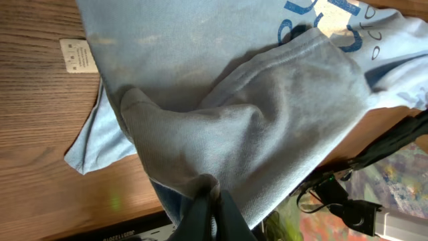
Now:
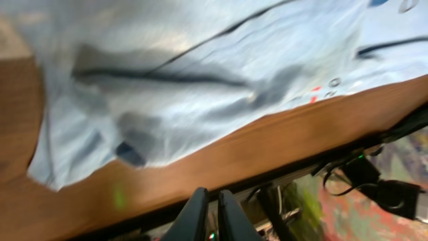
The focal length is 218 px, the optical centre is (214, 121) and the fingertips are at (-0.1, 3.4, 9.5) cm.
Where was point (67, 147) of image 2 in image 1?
[100, 139]
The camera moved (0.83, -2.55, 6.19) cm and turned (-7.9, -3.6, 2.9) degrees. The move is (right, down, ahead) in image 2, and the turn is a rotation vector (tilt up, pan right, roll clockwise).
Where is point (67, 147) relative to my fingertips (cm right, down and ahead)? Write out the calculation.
Match in image 1: (100, 139)
Lens distortion: small
Corrected for the turn = (100, 139) rotated by (7.9, 3.6, -2.9) degrees = (118, 114)
Parallax in x = 118 - 67 = 51 px
Pixels from centre = 118 - 214 = -96 px
Depth = (focal length * move right - pixels from centre * move ahead) / parallax = (218 * 0.83 - (-96) * 6.19) / 51 = (180.94 - (-594.24)) / 51 = 775.18 / 51 = 15.2 cm
Right of the camera: about -10.4 cm
Down from the camera: about 1.9 cm
Offset = (right, down, depth) - fingertips = (-10.4, 1.9, 15.2) - (-0.1, 3.4, 9.5) = (-10.3, -1.5, 5.7) cm
Would the fingertips close on that exact spot? no
